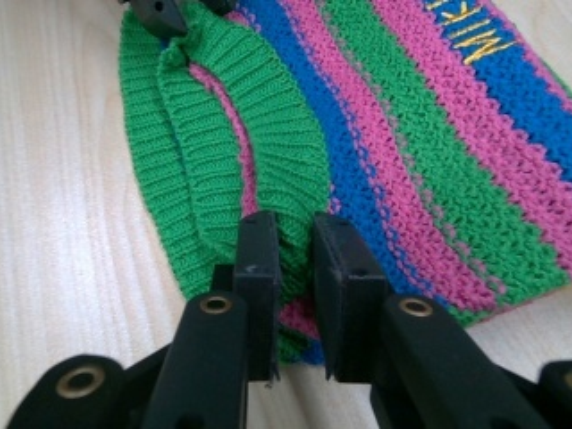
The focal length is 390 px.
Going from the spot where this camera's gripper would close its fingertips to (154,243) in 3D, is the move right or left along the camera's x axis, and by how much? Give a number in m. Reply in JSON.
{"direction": "left", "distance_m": 0.040}

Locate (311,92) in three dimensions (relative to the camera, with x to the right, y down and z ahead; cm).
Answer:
(0.8, -3.8, 12.2)

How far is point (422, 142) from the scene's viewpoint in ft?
0.33

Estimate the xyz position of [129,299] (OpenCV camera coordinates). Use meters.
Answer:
(-0.048, 0.026, 0.115)

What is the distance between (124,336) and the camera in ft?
0.36

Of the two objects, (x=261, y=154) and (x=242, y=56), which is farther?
(x=242, y=56)

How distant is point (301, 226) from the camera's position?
0.10m

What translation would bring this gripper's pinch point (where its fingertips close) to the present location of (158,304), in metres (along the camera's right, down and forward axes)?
(-0.038, 0.021, 0.002)

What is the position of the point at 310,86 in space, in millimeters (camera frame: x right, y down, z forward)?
(7, -40, 123)

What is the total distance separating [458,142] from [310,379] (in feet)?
0.23

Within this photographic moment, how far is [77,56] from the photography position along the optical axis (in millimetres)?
155

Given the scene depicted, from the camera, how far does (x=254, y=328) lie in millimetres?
72

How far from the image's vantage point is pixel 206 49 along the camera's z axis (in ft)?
0.44

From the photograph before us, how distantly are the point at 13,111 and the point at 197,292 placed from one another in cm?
11.3

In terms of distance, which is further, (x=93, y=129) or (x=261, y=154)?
(x=93, y=129)

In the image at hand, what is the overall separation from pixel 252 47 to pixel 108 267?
8.7 cm

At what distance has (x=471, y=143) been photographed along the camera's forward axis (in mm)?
98

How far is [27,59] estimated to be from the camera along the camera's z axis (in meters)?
0.15

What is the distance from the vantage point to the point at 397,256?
0.301 ft

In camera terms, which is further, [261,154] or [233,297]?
[261,154]

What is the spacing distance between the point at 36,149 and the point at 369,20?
127 mm

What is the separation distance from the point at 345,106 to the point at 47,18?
0.14 meters

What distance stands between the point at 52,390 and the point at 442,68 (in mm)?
116

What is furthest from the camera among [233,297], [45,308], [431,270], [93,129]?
[93,129]

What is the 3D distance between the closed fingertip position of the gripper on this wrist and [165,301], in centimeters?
4.0

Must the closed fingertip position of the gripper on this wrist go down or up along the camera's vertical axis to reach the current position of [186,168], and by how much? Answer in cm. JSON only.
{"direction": "up", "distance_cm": 2.0}

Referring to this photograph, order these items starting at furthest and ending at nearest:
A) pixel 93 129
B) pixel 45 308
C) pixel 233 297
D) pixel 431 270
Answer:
pixel 93 129 → pixel 45 308 → pixel 431 270 → pixel 233 297
